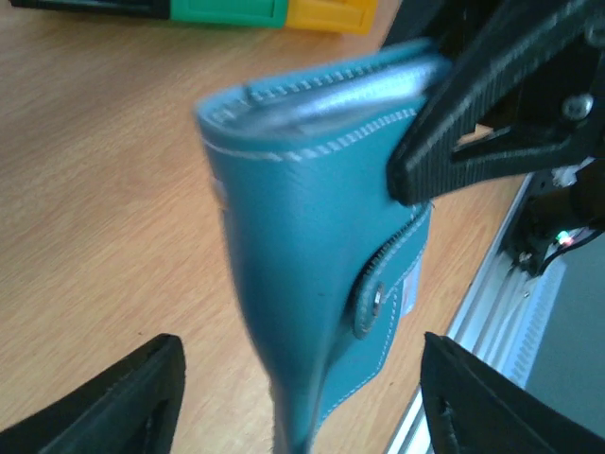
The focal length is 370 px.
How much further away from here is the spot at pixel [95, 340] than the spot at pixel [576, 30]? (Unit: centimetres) Approximately 18.6 centimeters
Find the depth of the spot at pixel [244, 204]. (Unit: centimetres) Approximately 6.9 centimeters
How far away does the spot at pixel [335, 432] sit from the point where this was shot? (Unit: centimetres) Approximately 33.6 centimeters
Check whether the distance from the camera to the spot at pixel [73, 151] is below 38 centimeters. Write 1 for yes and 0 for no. 1
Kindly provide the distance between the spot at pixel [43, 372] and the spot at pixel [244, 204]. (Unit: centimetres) Approximately 27.4 centimeters
